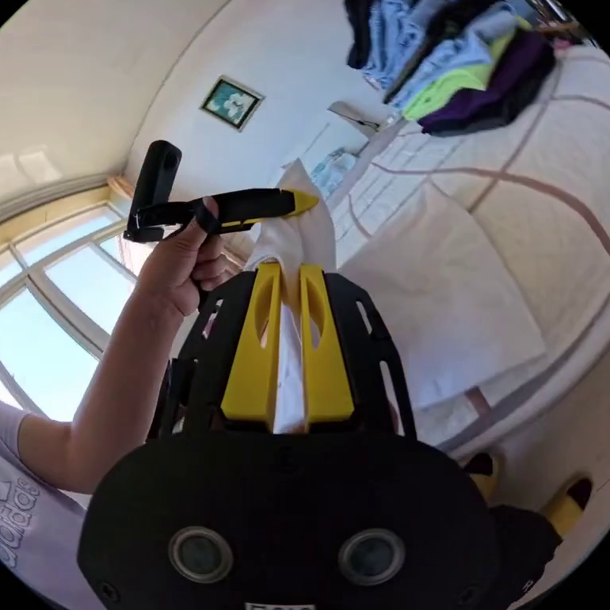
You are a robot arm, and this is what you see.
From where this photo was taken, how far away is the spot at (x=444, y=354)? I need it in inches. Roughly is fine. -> About 6 in.
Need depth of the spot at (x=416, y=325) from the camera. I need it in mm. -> About 198 mm.
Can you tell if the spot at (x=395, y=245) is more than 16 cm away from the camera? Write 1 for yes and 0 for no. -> 1
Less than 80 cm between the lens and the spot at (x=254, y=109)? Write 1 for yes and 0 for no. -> 0
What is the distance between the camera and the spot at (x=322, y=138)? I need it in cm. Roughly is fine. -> About 166 cm.
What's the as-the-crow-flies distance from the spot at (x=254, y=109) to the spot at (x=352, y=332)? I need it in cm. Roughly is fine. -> About 241 cm.
